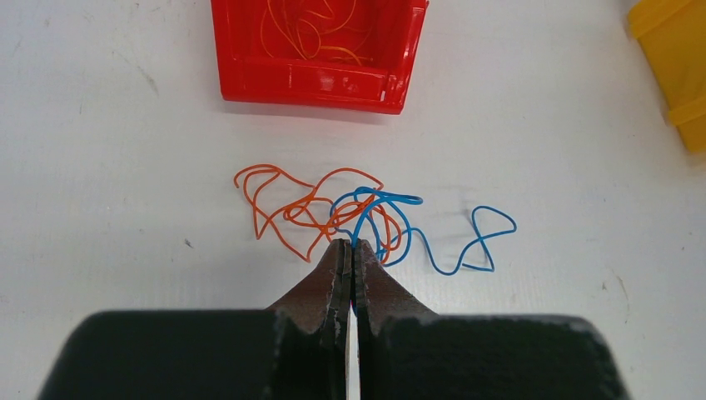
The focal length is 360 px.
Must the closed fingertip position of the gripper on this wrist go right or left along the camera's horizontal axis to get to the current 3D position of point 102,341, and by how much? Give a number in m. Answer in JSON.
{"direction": "left", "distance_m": 0.021}

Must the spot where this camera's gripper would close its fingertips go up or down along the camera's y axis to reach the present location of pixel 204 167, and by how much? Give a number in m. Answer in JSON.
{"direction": "up", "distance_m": 0.044}

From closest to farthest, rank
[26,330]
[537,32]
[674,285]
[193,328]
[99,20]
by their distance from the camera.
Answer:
[193,328] < [26,330] < [99,20] < [674,285] < [537,32]

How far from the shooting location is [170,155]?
248mm

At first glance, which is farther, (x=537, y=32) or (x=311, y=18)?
(x=537, y=32)

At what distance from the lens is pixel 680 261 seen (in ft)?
0.95

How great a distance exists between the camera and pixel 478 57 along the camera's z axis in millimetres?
308

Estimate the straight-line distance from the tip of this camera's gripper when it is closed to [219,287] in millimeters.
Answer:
126

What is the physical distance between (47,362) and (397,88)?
272mm

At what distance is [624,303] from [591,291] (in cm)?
3.0

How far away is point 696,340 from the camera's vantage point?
0.905 feet

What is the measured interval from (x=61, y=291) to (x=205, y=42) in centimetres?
19.6

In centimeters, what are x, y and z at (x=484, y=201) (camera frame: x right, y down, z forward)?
(10.1, -0.2, 27.7)

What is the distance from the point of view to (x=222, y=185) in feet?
0.82

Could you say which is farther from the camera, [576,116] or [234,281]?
[576,116]

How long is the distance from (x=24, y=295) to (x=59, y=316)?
0.03 m

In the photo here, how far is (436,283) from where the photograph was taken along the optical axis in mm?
257

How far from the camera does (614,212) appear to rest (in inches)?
11.51

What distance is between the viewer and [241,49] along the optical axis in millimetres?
233

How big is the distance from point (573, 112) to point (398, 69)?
0.593 feet

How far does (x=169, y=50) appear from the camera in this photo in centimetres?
26.5

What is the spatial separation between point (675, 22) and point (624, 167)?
134 millimetres

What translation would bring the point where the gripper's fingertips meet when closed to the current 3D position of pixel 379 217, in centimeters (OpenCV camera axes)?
(1.9, -0.8, 11.2)

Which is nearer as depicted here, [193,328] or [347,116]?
[193,328]

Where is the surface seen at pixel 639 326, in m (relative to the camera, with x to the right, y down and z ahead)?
(0.221, 0.095, 0.272)

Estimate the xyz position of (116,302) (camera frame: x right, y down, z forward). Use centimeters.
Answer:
(-14.9, 6.2, 22.2)

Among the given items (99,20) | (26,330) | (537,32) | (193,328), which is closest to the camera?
(193,328)
